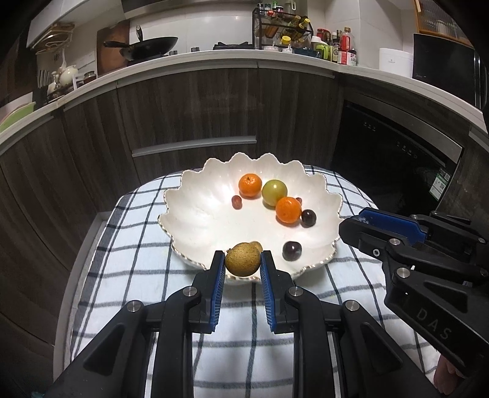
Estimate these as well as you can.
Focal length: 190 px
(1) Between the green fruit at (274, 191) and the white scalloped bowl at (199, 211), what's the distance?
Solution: approx 139 millimeters
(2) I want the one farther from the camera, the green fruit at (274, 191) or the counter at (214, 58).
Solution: The counter is the farther one.
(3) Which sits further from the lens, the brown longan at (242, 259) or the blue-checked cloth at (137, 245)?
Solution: The farther one is the blue-checked cloth.
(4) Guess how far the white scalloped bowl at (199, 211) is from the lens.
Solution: I'd say 332 millimeters.
